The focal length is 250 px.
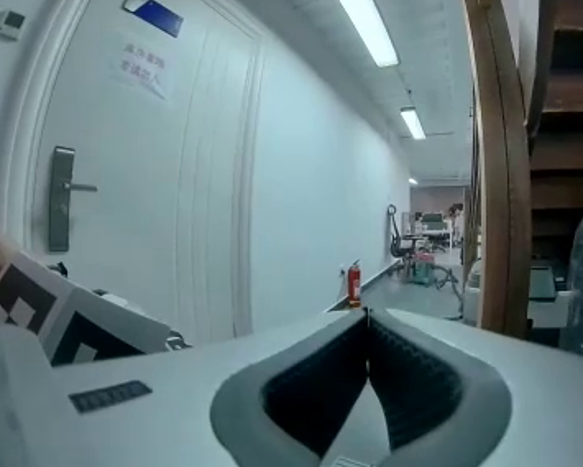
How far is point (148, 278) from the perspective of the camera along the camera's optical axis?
1194mm

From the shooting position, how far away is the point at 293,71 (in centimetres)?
176.1

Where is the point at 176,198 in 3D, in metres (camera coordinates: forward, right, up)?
(1.263, -0.584, 0.160)

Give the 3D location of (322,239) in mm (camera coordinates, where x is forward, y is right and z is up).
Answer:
(2341, 286, -58)

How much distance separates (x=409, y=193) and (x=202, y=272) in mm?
3647

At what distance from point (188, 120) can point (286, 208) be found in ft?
3.058

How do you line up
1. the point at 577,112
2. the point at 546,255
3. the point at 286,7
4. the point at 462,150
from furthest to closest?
1. the point at 462,150
2. the point at 286,7
3. the point at 546,255
4. the point at 577,112

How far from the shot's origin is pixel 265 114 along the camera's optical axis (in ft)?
5.323

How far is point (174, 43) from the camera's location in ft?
3.501

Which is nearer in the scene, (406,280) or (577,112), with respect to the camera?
(577,112)

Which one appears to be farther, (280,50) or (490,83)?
(280,50)

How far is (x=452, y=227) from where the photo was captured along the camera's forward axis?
3.387 meters

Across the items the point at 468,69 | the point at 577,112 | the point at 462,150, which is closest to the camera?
the point at 577,112

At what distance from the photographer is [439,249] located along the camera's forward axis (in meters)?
3.522

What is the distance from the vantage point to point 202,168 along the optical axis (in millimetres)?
1353

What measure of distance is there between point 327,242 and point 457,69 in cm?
243.8

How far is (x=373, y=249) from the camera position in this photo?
338.4 centimetres

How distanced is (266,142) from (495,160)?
141.2 centimetres

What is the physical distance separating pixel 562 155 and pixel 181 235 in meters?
1.848

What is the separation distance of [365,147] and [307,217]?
1.480 meters

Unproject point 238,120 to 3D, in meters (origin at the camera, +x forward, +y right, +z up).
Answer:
(1.478, -0.353, 0.679)

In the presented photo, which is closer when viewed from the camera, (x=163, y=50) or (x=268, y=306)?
(x=163, y=50)

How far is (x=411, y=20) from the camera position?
5.020ft
